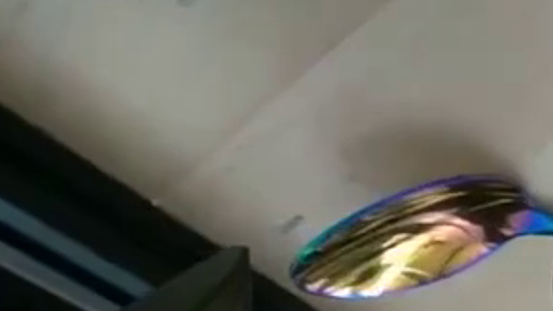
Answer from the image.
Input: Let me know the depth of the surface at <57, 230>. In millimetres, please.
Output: 128 mm.
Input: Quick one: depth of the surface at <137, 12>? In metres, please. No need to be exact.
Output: 0.10 m.
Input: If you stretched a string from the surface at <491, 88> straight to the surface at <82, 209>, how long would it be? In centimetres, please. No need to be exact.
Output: 9 cm.
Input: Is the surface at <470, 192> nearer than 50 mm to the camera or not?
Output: Nope.
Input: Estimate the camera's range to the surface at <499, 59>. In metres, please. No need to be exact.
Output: 0.10 m.
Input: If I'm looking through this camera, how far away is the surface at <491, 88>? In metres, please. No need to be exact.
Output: 0.11 m.
